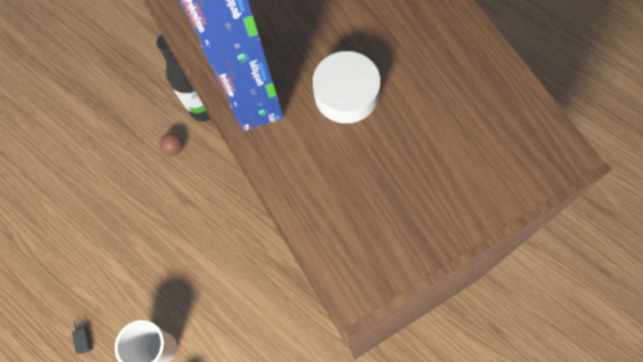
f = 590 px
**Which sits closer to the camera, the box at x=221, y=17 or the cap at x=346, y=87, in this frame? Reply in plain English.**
Going with the box.

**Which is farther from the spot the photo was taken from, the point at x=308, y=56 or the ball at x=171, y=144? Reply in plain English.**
It's the ball at x=171, y=144.

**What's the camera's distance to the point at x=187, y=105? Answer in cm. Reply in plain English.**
Maybe 106.9cm.

